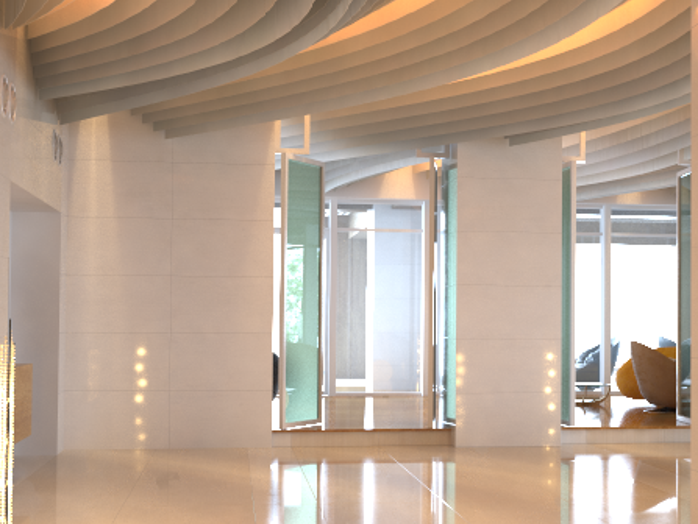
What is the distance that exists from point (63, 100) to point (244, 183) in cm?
243

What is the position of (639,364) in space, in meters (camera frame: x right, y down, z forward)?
(4.05, 1.43, 19.02)

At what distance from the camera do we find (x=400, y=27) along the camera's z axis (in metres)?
11.6

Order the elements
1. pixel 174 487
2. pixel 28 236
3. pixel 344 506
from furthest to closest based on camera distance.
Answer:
pixel 28 236 → pixel 174 487 → pixel 344 506

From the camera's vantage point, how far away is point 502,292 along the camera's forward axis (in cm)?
1601

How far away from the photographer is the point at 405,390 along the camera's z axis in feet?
77.4

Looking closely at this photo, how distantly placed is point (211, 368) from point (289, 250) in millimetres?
1634

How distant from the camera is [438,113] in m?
15.5

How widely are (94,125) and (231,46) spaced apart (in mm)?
5289

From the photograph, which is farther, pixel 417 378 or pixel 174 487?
pixel 417 378

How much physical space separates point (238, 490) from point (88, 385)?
14.5 ft

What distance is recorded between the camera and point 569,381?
16461 mm

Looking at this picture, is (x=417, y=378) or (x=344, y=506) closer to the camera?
(x=344, y=506)

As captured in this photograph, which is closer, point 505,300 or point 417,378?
point 505,300

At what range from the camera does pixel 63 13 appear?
1203cm

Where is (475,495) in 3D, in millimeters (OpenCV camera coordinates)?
(1057, 1951, 11507)

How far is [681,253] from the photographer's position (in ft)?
56.9

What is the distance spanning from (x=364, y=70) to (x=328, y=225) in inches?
433

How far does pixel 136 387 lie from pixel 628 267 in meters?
11.0

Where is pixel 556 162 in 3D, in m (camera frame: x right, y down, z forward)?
(2.44, -1.17, 16.13)

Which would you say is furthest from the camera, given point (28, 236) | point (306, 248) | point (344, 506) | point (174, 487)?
point (306, 248)

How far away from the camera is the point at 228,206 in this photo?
1609 cm

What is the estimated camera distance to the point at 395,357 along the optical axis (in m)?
23.6
